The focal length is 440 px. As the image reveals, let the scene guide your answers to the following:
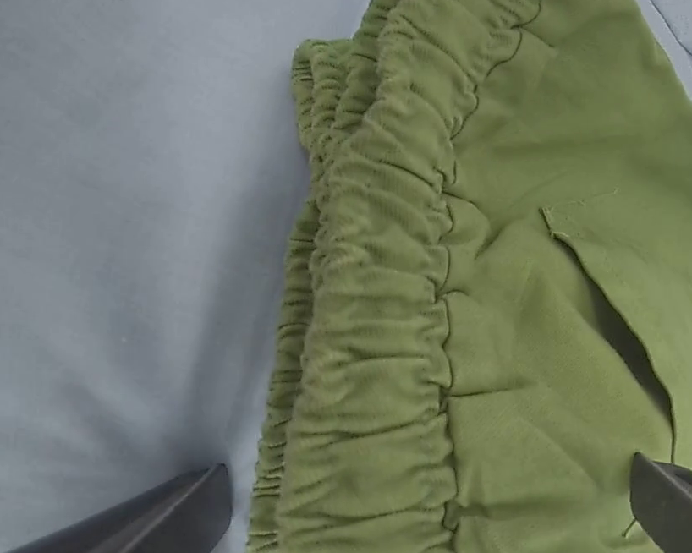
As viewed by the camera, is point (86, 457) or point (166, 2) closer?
point (86, 457)

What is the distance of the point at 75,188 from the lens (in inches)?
3.03

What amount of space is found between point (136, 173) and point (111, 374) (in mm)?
38

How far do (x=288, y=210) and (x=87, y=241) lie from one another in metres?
0.04

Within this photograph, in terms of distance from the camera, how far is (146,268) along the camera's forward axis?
0.08m

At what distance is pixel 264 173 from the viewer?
0.319 feet

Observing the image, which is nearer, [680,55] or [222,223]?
[222,223]

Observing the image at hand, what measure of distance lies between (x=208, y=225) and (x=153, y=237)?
11 millimetres

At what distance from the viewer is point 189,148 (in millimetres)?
89

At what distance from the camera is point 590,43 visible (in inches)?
3.54

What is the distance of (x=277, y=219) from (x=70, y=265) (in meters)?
0.04

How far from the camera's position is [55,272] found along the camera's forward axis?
0.07 m

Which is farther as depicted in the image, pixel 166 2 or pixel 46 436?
pixel 166 2

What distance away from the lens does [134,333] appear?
0.257 ft

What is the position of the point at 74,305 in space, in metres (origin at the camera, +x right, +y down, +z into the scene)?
(-0.049, 0.005, 0.074)

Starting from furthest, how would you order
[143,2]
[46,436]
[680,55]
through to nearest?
[680,55], [143,2], [46,436]

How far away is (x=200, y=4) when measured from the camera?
0.313ft

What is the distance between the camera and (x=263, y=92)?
0.10 m

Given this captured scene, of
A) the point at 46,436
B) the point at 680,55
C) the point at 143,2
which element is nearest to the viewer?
the point at 46,436

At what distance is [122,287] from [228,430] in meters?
0.03

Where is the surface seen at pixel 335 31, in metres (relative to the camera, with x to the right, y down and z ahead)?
(-0.005, -0.070, 0.115)

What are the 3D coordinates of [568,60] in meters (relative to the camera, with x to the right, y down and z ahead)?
(0.055, -0.055, 0.094)
